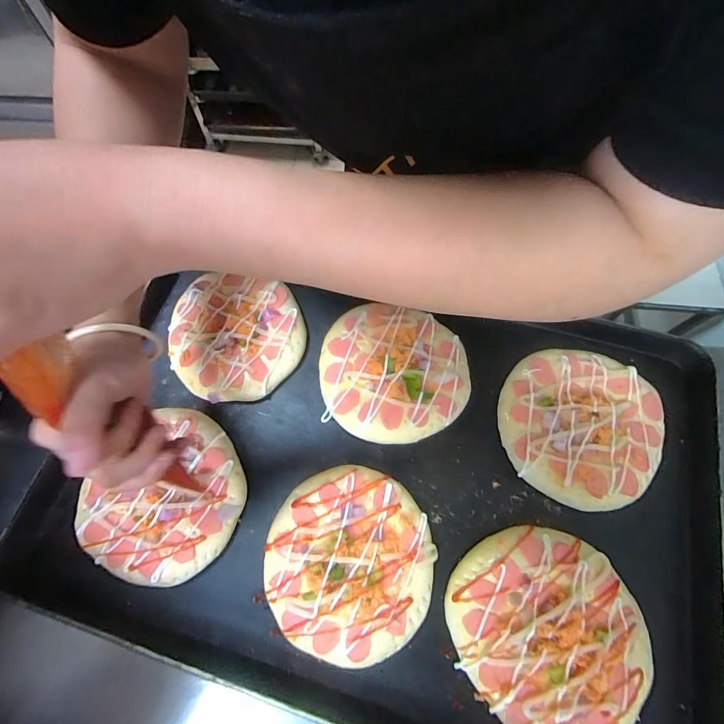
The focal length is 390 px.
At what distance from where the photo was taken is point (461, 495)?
0.374 meters

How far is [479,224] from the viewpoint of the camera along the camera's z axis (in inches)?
6.36

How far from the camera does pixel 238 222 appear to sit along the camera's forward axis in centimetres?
15.3

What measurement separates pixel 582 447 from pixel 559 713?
0.204m

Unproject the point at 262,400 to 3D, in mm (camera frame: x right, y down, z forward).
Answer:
(-105, 41, 414)

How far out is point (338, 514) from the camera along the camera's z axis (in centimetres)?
34.5

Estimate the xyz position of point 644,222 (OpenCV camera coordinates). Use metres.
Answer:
(0.116, -0.057, 0.161)

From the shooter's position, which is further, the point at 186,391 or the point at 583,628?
the point at 186,391

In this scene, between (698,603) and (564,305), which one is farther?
(698,603)

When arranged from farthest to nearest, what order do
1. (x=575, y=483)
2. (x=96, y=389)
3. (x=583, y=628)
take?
(x=575, y=483) → (x=583, y=628) → (x=96, y=389)

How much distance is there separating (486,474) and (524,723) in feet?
0.602

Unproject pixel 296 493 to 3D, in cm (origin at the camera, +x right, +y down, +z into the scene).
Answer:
(-6.1, 12.2, 36.3)

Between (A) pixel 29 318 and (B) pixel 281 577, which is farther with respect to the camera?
(B) pixel 281 577

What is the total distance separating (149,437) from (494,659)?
1.020ft

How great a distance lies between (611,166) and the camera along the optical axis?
0.531 feet

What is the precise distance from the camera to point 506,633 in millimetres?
312

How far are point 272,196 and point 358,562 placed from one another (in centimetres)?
29.2

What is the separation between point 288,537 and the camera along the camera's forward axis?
0.343 metres

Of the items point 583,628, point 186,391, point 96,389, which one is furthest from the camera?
point 186,391

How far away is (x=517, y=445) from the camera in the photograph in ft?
1.216

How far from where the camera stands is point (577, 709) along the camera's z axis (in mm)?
291

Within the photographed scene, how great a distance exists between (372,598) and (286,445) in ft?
0.526
